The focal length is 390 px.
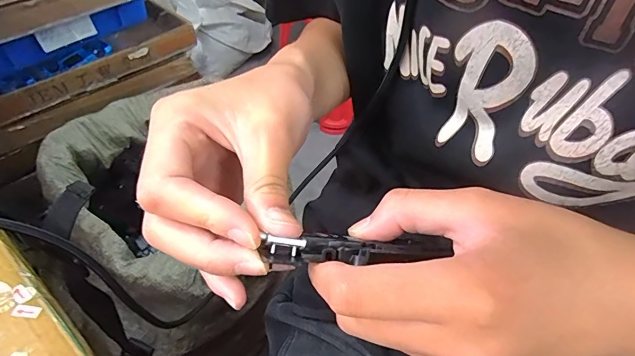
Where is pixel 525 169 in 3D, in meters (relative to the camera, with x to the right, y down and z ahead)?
(0.115, -0.005, 0.214)

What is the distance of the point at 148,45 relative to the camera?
808 millimetres

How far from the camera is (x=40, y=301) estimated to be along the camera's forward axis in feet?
0.566

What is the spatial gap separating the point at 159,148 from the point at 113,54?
2.407ft

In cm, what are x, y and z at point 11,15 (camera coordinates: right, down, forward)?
(-47.0, -25.0, 62.7)

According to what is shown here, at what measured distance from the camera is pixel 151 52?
0.817 m

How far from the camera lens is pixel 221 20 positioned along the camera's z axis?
1.660 m

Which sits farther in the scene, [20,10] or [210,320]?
[20,10]

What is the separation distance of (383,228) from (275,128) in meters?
0.061

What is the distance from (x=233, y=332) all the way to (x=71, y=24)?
608 mm

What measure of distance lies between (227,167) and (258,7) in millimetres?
1802

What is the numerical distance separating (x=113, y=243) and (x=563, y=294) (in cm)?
47.4

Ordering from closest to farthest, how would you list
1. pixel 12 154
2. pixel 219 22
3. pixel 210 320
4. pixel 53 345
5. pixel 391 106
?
pixel 53 345
pixel 391 106
pixel 210 320
pixel 12 154
pixel 219 22

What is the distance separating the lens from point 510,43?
0.202 m

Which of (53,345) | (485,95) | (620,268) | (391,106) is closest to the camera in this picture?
(620,268)

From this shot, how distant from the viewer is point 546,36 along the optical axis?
0.616 feet

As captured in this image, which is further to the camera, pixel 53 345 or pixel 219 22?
pixel 219 22

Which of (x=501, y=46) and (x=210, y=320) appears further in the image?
(x=210, y=320)

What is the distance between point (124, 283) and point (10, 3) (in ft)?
1.604

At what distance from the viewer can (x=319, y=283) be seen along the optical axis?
138 mm

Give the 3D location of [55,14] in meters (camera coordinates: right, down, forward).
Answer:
(-0.434, -0.271, 0.674)

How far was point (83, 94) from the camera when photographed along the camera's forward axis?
755 mm

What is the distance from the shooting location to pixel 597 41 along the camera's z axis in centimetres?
17.5
